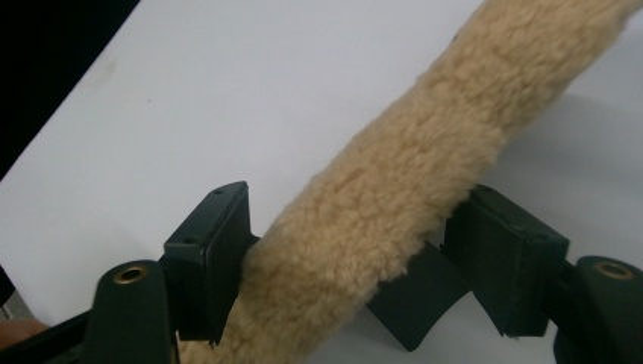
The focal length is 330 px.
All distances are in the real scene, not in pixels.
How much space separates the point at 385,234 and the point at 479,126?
37 millimetres

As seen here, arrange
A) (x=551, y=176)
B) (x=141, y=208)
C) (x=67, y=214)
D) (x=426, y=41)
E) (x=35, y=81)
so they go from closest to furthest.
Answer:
(x=551, y=176), (x=426, y=41), (x=141, y=208), (x=67, y=214), (x=35, y=81)

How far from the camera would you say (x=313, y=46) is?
0.922 feet

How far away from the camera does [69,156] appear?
35.5 centimetres

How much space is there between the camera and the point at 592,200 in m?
0.168

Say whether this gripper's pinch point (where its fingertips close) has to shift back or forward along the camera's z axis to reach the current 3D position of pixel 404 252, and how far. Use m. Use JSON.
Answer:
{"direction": "back", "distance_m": 0.028}

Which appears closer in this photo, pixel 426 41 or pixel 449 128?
pixel 449 128

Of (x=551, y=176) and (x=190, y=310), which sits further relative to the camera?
(x=551, y=176)

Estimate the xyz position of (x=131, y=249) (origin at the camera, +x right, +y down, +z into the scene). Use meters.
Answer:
(-0.156, 0.056, 0.270)

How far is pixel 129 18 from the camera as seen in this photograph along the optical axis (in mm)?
424

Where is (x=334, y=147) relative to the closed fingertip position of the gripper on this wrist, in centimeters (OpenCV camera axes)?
(0.1, -3.1, 12.3)

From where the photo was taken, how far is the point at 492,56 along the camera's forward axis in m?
0.085

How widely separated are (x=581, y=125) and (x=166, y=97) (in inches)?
13.40

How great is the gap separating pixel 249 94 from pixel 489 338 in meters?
0.246

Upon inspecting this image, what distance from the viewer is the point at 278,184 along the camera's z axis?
0.241 m

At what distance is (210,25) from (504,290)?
0.373 m

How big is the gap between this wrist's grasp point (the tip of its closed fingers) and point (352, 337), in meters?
0.109

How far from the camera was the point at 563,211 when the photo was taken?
0.561 feet

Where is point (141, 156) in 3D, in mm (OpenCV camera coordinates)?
(-169, -23, 310)

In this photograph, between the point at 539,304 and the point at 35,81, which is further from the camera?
the point at 35,81

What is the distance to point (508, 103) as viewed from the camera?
85mm

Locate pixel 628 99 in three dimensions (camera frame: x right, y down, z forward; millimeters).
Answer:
(169, -45, 180)

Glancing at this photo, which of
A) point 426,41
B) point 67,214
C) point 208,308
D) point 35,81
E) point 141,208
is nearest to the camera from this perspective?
point 208,308

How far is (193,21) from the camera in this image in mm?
366

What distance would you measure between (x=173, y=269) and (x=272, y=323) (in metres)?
0.050

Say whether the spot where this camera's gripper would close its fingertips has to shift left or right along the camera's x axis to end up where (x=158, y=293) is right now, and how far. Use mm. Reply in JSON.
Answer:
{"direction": "left", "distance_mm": 38}

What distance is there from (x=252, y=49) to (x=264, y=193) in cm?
15.1
